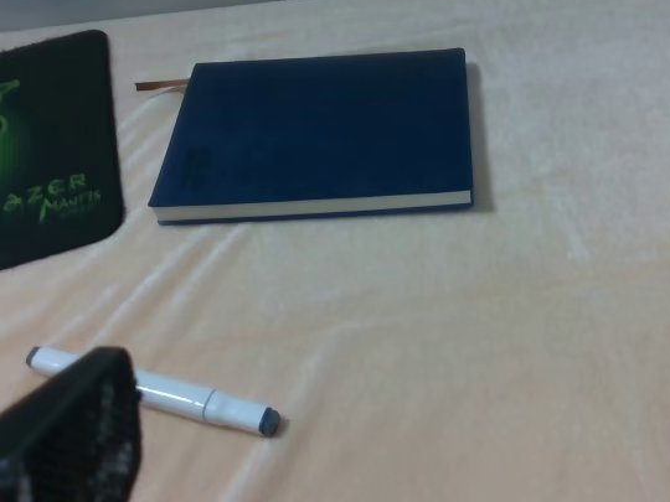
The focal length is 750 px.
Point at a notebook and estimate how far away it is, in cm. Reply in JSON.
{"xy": [338, 135], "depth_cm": 52.2}
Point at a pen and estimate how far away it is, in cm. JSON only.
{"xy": [194, 402], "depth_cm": 39.2}
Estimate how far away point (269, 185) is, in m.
0.494
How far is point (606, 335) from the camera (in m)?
0.414
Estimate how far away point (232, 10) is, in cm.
67.5
